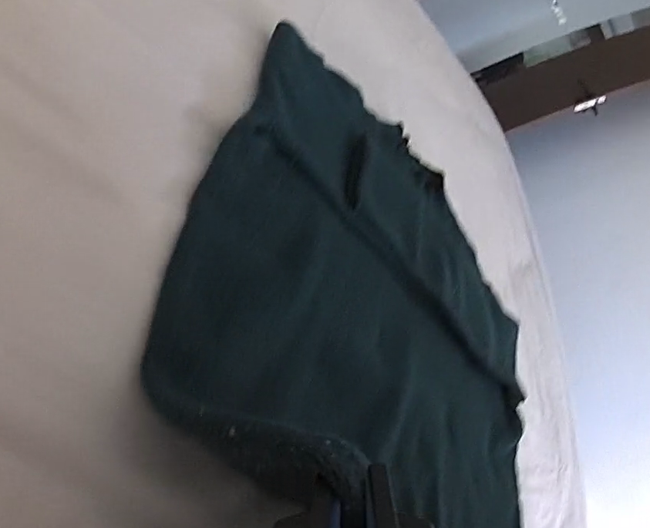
Could you figure out which of the doorway at (596, 21) and the spot at (643, 314) is farther away?
Answer:
The doorway at (596, 21) is the farther one.
Say which is nearer to the lens: the spot at (558, 170) or the spot at (172, 420).
Answer:
Closer: the spot at (172, 420)
What's the distance to the spot at (503, 277) from the camera position? Give it in m. Round it.
Answer:
Close to 0.75 m.
Taking depth into account, what's the distance between the doorway at (596, 21) and the spot at (628, 116)? Give it in m. Round it.
Answer:
roughly 1.89 m
How far off is the spot at (628, 116) from whoever took this picture? Give it in m. Round it.
Answer:
Its depth is about 2.00 m.
Please estimate how far the spot at (643, 314) lies from the spot at (207, 173). Give it in m. Round it.
Answer:
My estimate is 1.82 m.
